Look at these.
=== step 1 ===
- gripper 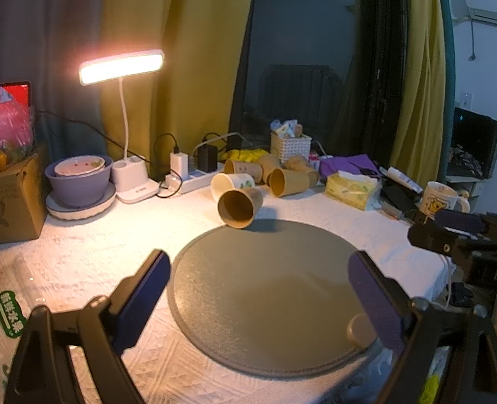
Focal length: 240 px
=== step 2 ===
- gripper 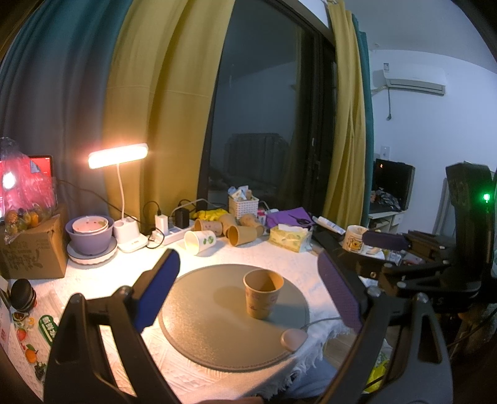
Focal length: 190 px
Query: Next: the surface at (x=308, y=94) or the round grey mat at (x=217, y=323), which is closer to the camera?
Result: round grey mat at (x=217, y=323)
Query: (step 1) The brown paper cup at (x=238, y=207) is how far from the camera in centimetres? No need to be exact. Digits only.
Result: 46
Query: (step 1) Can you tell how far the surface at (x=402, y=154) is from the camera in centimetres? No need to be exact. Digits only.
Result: 104
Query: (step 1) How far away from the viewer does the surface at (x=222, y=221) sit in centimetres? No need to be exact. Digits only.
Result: 44
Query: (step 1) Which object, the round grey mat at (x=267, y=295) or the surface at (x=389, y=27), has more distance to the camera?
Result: surface at (x=389, y=27)
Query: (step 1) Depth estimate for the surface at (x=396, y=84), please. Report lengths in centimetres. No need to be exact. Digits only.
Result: 94
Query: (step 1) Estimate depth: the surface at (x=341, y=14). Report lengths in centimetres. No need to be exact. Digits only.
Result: 81
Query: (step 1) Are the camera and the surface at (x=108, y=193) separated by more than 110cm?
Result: no
